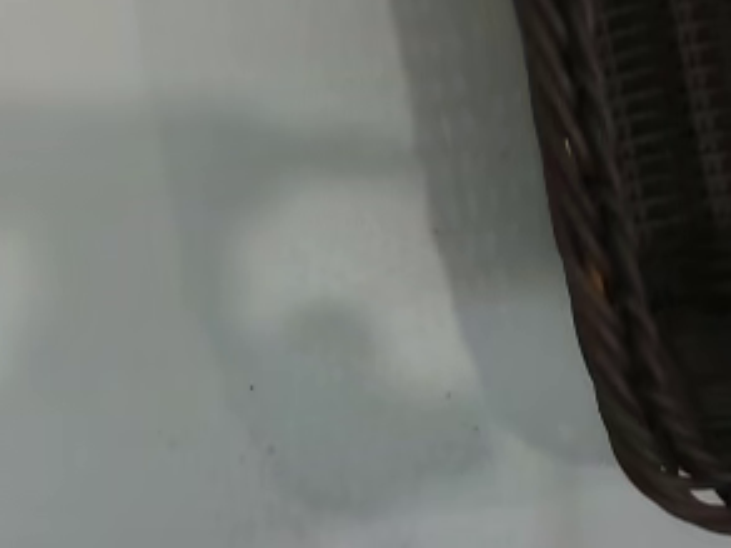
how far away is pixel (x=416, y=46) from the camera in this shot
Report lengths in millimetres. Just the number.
425

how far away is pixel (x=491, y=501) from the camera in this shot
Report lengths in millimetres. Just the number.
429

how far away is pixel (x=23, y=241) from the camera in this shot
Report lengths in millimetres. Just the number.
413

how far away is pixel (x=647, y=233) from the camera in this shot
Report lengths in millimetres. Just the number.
419

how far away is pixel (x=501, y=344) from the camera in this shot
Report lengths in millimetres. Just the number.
429

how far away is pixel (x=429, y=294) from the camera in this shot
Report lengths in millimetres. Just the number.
426

